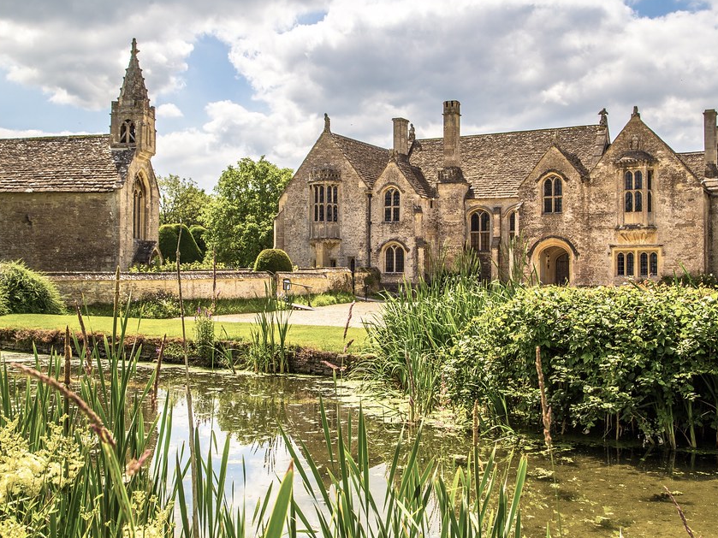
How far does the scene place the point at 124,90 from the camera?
34.4 meters

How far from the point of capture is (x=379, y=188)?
38352 millimetres

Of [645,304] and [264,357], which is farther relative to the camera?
[264,357]

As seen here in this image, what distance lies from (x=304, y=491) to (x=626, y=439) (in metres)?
4.21

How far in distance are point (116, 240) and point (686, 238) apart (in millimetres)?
25160

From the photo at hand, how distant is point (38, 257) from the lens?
32784 mm

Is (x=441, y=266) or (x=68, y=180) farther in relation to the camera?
(x=68, y=180)

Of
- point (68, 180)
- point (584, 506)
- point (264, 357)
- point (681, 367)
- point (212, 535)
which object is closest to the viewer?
point (212, 535)

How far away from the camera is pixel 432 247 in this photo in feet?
119

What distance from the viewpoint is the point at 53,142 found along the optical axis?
35.4m

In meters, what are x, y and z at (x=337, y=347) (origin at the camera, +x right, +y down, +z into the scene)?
(-0.40, 1.48, 13.60)

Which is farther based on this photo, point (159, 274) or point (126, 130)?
point (126, 130)

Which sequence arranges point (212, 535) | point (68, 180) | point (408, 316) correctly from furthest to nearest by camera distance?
point (68, 180) > point (408, 316) > point (212, 535)

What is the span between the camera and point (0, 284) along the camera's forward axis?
821 inches

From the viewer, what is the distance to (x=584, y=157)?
3698 cm

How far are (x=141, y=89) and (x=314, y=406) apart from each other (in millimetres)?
28145

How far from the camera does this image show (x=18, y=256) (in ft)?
109

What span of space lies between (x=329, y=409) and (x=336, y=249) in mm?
29332

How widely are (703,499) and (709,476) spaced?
0.75m

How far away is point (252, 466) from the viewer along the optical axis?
758 cm

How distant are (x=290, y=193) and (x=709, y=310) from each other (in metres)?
33.0

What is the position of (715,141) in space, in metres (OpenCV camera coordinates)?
(18.14, -6.50, 36.52)

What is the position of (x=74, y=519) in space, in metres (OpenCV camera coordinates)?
(-1.29, 1.14, 3.31)
